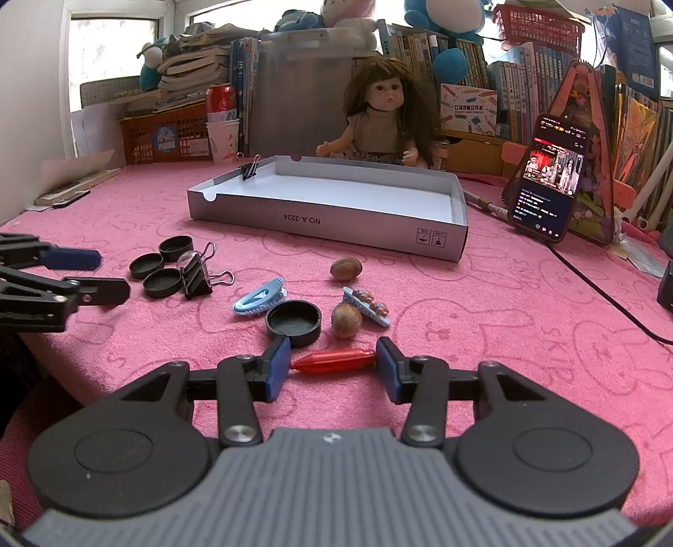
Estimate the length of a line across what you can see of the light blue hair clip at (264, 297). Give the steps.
Real size ≈ 3.5 cm
Opposite edges: (237, 315), (283, 286)
Size in the image = sqrt((283 - 237)^2 + (315 - 286)^2) = 54 px
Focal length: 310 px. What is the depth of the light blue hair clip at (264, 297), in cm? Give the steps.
Depth = focal length * real size / size in the image = 310 * 3.5 / 54 = 20.1 cm
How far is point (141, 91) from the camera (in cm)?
66.4
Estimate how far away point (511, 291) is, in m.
0.227
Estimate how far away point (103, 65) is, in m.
0.591
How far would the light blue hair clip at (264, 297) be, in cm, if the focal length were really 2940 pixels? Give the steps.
Depth = focal length * real size / size in the image = 2940 * 3.5 / 54 = 190.6 cm
